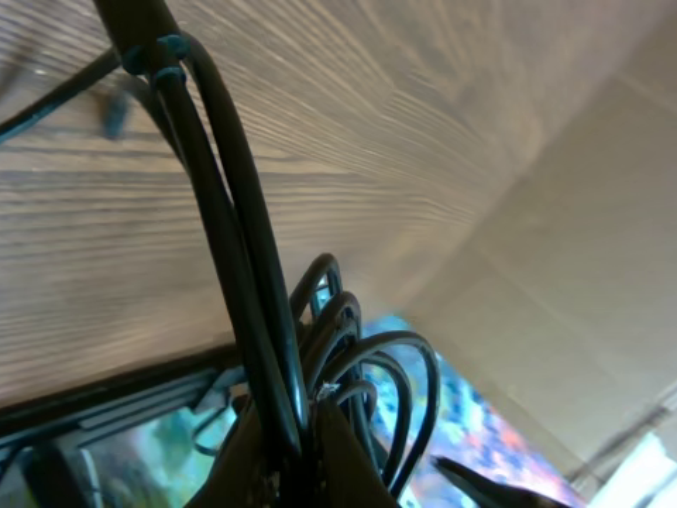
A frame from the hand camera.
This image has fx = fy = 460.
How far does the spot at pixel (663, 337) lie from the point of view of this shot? I'd say 80.7 centimetres.
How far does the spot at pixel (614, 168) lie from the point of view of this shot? I'd say 83.3 centimetres.
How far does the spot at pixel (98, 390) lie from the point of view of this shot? I'd say 30.9 centimetres.
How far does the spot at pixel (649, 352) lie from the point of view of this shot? I'd say 81.7 centimetres.
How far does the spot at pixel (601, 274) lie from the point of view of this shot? I'd say 84.6 centimetres.
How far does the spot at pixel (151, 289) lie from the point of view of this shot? I'd say 28.4 centimetres.
